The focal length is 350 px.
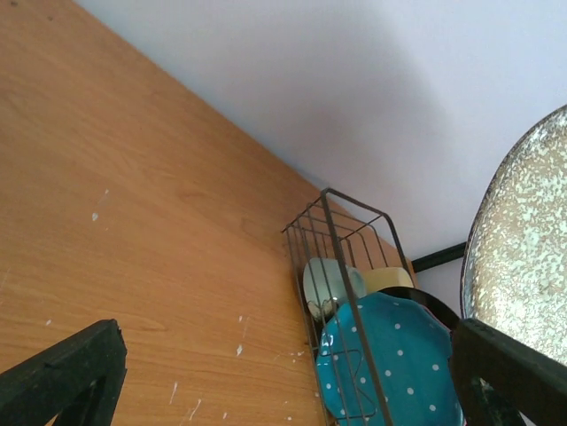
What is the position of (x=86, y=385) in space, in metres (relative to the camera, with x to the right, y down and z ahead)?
(-0.044, 0.039, 0.078)

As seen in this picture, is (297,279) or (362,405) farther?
(297,279)

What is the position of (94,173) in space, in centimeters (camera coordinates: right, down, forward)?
(-19.7, -4.3, 36.3)

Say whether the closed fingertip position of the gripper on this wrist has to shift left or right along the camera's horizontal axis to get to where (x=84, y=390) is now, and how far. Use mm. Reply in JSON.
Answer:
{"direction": "left", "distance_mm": 47}

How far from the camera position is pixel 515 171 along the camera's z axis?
26.4 cm

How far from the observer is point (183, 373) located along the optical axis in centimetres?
34.6

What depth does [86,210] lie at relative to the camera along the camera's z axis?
0.340 metres

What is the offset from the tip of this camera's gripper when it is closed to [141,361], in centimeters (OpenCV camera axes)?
(-13.1, 10.2, 22.4)

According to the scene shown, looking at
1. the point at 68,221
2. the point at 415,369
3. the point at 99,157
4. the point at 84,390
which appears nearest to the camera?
the point at 84,390

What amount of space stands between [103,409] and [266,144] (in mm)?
607

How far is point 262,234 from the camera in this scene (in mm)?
544

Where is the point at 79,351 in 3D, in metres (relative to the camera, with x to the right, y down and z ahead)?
(-0.044, 0.030, 0.075)

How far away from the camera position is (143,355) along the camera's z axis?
1.061 ft

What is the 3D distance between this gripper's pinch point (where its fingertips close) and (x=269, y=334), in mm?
389

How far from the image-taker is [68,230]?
31.9 centimetres

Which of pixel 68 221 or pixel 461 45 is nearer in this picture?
pixel 68 221

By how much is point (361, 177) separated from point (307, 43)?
32.8 centimetres

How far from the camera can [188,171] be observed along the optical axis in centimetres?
47.4

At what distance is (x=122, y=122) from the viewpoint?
1.383 feet

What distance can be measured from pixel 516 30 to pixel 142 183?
565 millimetres

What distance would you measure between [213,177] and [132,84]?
16.4 cm

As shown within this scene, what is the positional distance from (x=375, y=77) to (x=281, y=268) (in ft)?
1.116

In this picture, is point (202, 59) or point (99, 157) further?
point (202, 59)

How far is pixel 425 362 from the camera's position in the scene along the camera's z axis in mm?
433

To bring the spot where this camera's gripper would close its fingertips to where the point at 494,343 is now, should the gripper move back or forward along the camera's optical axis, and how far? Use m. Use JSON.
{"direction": "back", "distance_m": 0.020}

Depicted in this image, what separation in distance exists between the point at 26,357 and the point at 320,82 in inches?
20.09

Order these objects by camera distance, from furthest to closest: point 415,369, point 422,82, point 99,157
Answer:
point 422,82, point 415,369, point 99,157
